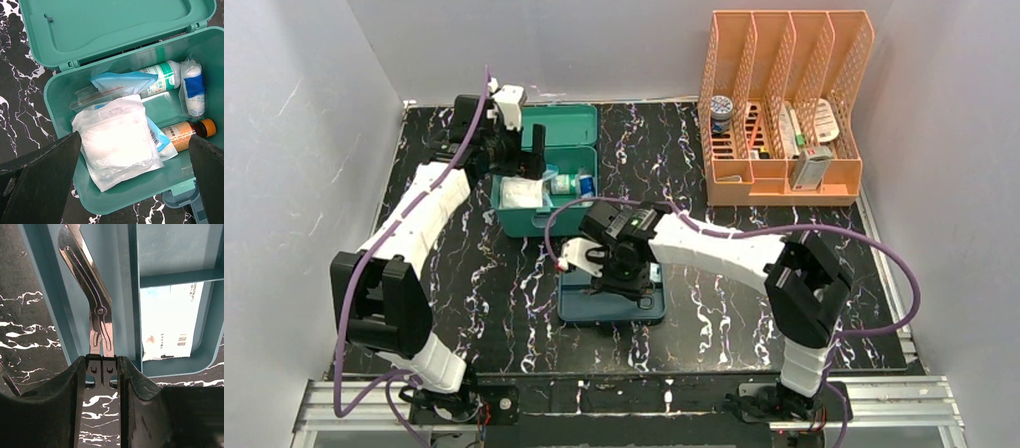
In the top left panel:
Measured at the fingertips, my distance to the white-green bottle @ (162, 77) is 15.2 cm.
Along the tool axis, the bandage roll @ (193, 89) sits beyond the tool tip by 12.2 cm.
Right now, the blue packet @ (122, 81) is 10.3 cm from the gripper tips.
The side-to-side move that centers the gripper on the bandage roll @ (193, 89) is 8.8 cm right.
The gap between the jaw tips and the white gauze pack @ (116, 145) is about 7.6 cm.
